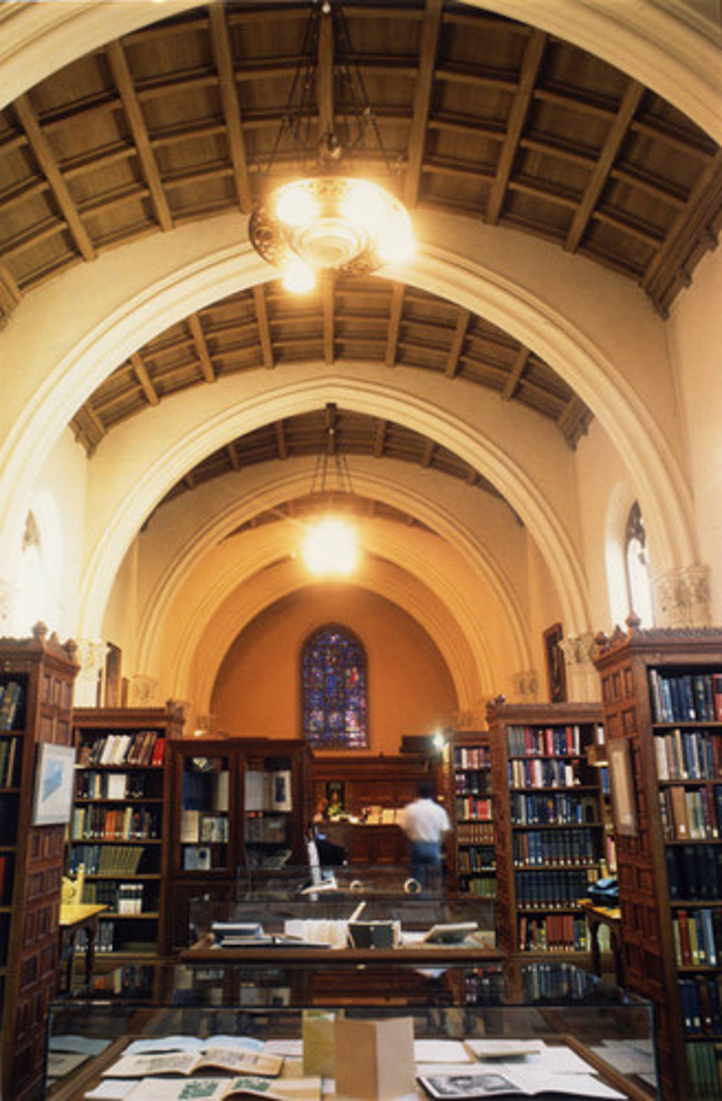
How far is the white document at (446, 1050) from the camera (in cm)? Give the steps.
Endpoints: (414, 1053), (469, 1053)
Actual size ≈ 14.6 cm
Size in pixels = 469 − 414 = 55 px
Focal length ≈ 940 px
Distance = focal length × actual size ÷ size in pixels = 940 × 14.6 ÷ 55 = 249.5 cm
